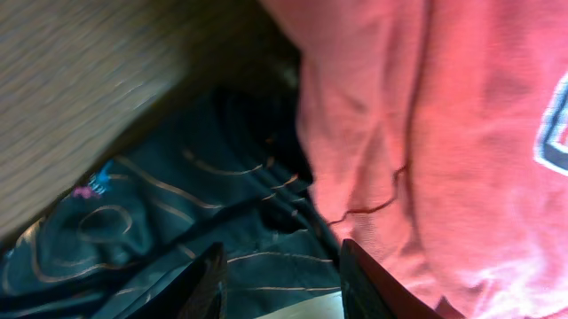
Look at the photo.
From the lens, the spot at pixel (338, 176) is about 4.6 inches away.
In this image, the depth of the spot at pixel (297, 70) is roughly 4.8 inches.
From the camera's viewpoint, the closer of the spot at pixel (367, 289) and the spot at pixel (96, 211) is the spot at pixel (367, 289).
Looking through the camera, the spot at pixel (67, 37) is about 4.2 inches away.
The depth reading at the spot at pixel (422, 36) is 3.1 inches.
